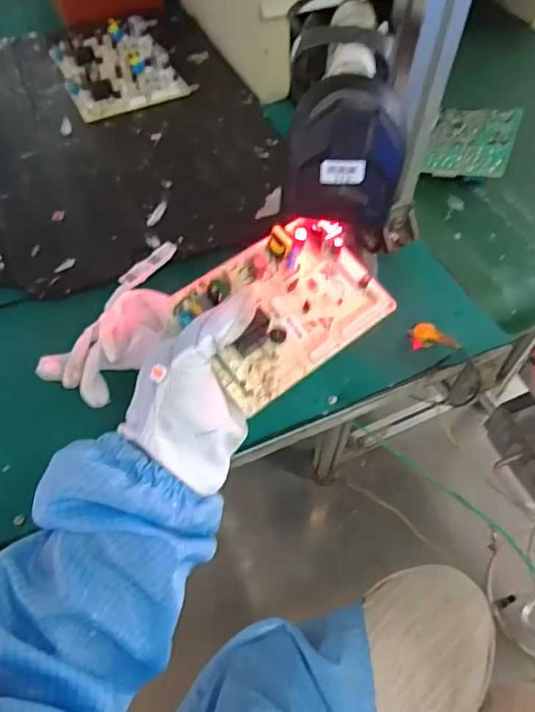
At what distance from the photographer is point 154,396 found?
306mm

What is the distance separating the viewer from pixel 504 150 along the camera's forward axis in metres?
0.571

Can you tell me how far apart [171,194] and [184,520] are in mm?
377

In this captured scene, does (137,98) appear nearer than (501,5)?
Yes

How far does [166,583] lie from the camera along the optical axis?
290mm

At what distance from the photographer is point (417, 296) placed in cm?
49.3

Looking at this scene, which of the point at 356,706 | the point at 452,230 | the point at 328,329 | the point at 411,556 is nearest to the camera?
the point at 328,329

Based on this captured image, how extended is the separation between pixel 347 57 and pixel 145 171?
30.9 cm

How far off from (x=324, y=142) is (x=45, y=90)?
55.2 cm

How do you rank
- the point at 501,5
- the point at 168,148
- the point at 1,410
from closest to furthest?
the point at 1,410 → the point at 168,148 → the point at 501,5

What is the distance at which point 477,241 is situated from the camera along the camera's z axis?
0.533 metres

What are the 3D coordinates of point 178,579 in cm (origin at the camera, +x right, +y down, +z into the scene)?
(-5.0, 12.6, 29.5)

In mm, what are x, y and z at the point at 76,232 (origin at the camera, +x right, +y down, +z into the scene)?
(-190, -124, 522)

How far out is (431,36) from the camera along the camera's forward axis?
1.272 feet

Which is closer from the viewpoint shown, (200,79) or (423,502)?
(200,79)

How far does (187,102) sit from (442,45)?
1.203 feet

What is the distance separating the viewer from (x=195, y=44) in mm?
762

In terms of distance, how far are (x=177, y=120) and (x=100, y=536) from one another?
0.529m

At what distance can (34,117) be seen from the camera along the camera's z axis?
0.656 meters

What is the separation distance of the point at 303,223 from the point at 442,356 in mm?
166

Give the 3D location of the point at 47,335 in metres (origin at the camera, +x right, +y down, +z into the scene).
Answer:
(-0.188, -0.017, 0.447)

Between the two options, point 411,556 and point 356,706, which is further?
point 411,556

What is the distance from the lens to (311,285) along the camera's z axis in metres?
0.381
